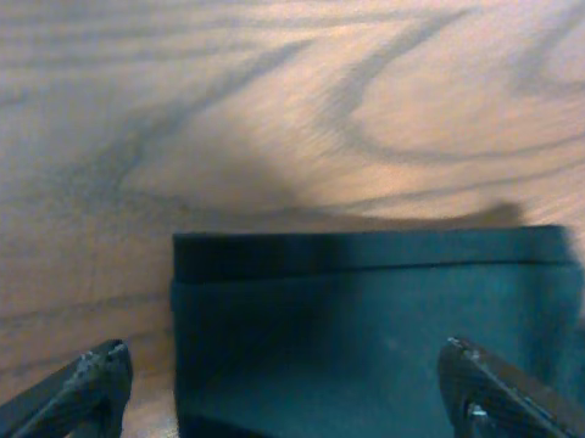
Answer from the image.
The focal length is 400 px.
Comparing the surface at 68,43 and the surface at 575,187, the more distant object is the surface at 575,187.
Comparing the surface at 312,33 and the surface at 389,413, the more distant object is the surface at 312,33.
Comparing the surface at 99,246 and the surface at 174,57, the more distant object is the surface at 174,57.
